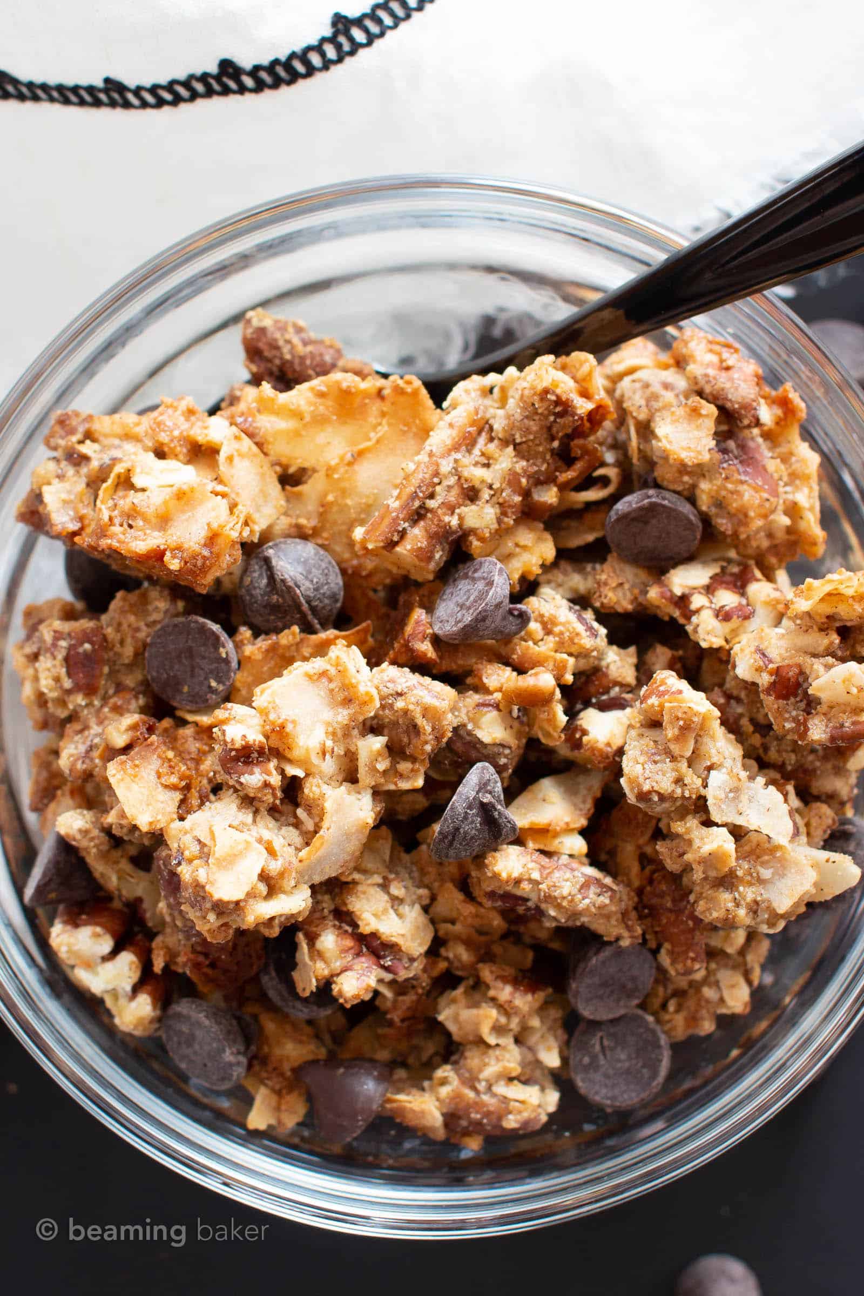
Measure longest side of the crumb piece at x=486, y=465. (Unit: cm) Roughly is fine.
3 centimetres

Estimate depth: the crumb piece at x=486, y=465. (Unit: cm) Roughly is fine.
15 centimetres

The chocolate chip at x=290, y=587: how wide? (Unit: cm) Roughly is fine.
1 centimetre

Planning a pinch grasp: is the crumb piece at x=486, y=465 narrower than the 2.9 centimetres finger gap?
yes

